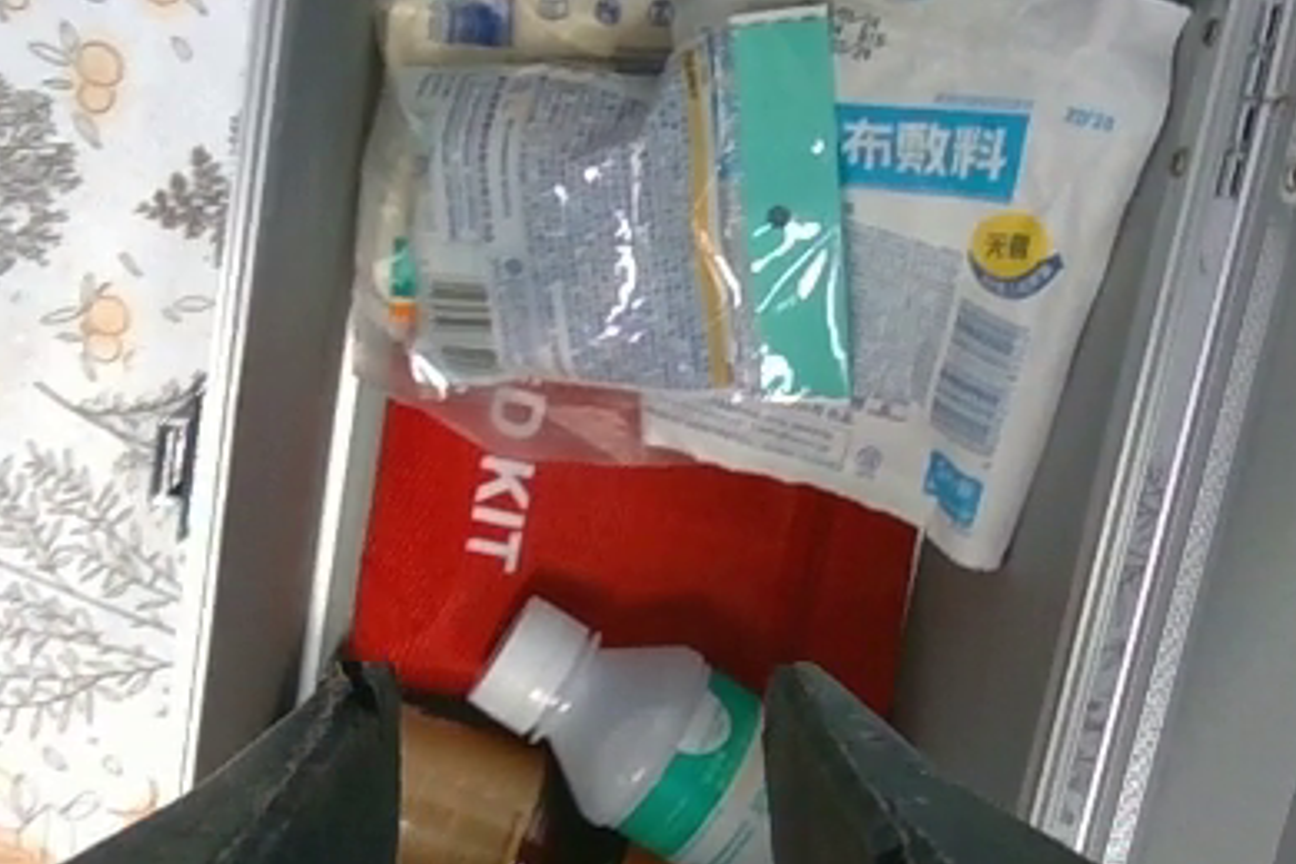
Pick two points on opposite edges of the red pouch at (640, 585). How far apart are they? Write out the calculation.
True size ≈ 13.2 cm
Edges: (368, 540), (902, 630)
Size in the image = √((902 - 368)² + (630 - 540)²) = 542 px
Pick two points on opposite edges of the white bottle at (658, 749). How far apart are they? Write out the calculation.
True size ≈ 4.2 cm
Edges: (613, 825), (708, 665)
Size in the image = √((708 - 613)² + (825 - 665)²) = 186 px
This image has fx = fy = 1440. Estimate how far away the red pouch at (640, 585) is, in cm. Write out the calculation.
Distance from the camera = focal length · true size / size in the image = 1440 · 13.2 / 542 = 35.1 cm
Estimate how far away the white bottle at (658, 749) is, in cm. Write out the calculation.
Distance from the camera = focal length · true size / size in the image = 1440 · 4.2 / 186 = 32.5 cm
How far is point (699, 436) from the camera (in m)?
0.318
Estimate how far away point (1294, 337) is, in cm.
23.6
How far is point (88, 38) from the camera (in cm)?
34.3
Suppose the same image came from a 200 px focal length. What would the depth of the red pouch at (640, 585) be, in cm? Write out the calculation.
Distance from the camera = focal length · true size / size in the image = 200 · 13.2 / 542 = 4.9 cm
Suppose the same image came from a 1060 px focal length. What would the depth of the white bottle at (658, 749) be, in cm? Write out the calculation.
Distance from the camera = focal length · true size / size in the image = 1060 · 4.2 / 186 = 23.9 cm
